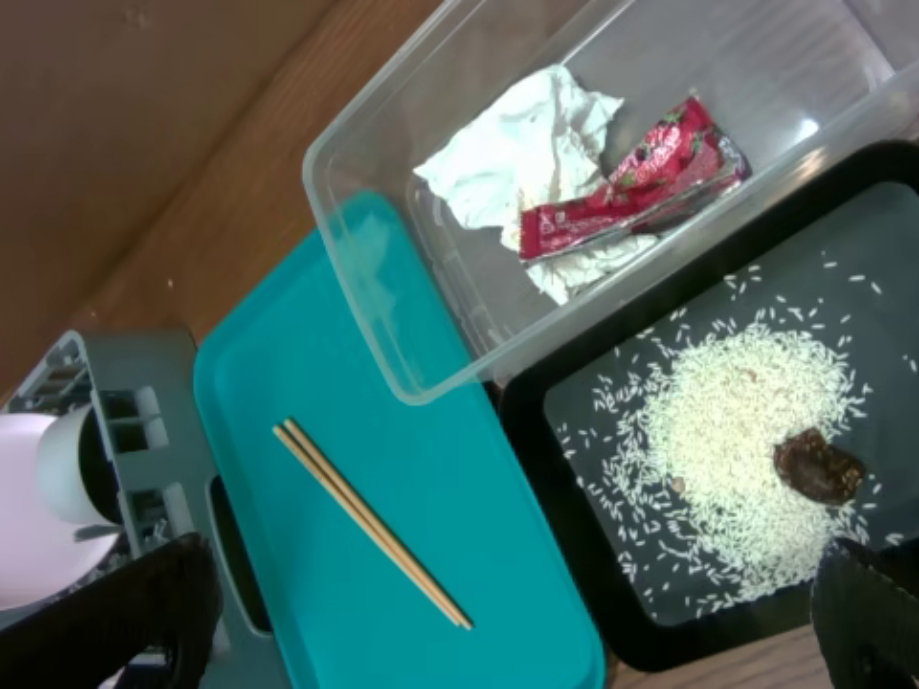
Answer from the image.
<question>sideways and vertical correction to aim the gripper at the crinkled red wrapper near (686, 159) (m)? Use signs: + is right and down.</question>
<answer>(0.096, -0.019)</answer>
<question>What's the depth of the crinkled red wrapper in this frame (m)?</question>
<answer>0.351</answer>
